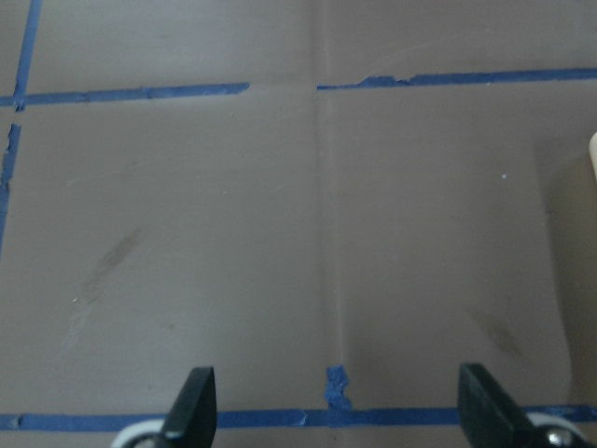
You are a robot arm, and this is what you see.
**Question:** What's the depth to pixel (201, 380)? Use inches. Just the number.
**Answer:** 5.5

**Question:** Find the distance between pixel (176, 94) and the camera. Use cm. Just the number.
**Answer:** 33.8

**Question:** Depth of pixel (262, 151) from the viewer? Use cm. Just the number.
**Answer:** 32.1

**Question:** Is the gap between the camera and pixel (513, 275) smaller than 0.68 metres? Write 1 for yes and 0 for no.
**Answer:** 1

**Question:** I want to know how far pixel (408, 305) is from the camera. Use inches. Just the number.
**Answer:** 11.3

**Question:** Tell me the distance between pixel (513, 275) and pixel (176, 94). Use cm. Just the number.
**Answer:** 27.9

